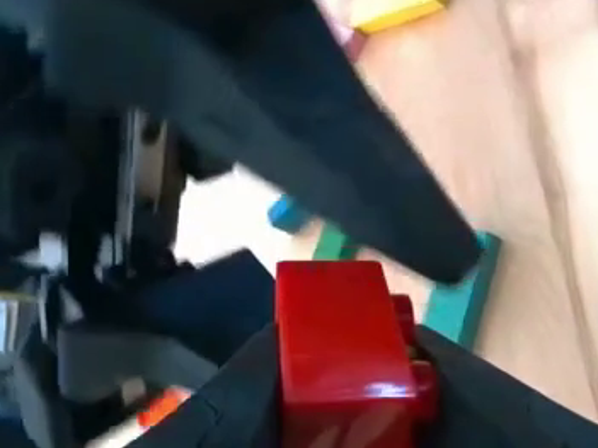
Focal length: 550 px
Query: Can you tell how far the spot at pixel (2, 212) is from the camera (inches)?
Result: The camera is 5.2 in from the spot at pixel (2, 212).
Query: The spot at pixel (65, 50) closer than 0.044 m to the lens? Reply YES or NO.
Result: NO
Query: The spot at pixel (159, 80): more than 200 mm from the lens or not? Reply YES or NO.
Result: NO
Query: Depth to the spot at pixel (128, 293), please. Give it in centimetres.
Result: Roughly 14.3 cm from the viewpoint.
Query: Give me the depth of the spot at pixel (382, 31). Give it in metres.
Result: The depth is 0.408 m.
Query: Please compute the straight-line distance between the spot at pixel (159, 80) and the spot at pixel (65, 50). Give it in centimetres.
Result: Around 1.7 cm.
